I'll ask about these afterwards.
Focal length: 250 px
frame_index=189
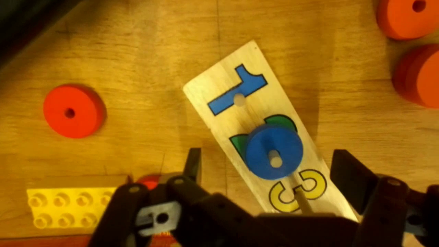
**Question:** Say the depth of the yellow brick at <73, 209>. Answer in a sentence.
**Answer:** Relative to the camera, the yellow brick at <73, 209> sits at a depth of 17.2 cm.

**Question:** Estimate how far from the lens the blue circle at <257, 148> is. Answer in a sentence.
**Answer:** The distance between the lens and the blue circle at <257, 148> is 15.4 cm.

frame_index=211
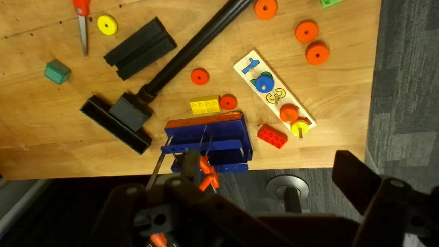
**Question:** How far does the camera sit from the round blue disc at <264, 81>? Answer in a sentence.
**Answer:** The round blue disc at <264, 81> sits 49.5 cm from the camera.

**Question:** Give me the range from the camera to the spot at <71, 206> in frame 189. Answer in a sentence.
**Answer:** The distance from the camera to the spot at <71, 206> in frame 189 comes out to 17.2 cm.

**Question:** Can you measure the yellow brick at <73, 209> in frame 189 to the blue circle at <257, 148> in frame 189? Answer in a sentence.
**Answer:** The distance separating the yellow brick at <73, 209> in frame 189 and the blue circle at <257, 148> in frame 189 is roughly 13.2 cm.

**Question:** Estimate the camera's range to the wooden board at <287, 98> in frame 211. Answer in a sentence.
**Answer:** The wooden board at <287, 98> in frame 211 has a depth from the camera of 52.0 cm.

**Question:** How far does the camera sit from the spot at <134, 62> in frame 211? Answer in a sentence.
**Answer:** The image puts the spot at <134, 62> in frame 211 at a depth of 53.2 cm.

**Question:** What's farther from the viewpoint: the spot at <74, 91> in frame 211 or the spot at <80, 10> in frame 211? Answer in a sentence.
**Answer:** Ranking the spot at <74, 91> in frame 211 and the spot at <80, 10> in frame 211 by depth, the farther comes out as the spot at <74, 91> in frame 211.

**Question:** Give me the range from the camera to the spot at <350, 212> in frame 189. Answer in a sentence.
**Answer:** The camera sees the spot at <350, 212> in frame 189 at a depth of 18.2 cm.

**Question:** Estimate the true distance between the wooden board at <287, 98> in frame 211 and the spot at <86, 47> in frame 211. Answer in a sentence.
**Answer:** Measured in 3D, the distance from the wooden board at <287, 98> in frame 211 to the spot at <86, 47> in frame 211 is 44.1 cm.

